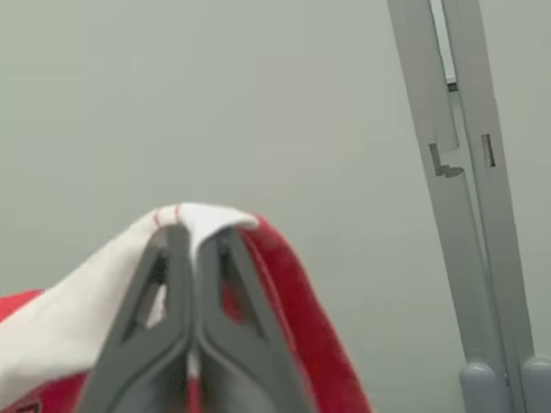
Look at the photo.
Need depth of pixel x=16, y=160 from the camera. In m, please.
0.869
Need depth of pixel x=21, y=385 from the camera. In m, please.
0.141
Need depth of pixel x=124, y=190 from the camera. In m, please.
0.824
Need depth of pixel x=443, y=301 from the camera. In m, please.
0.736
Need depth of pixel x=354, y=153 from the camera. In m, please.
0.695
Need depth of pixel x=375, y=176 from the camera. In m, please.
0.698
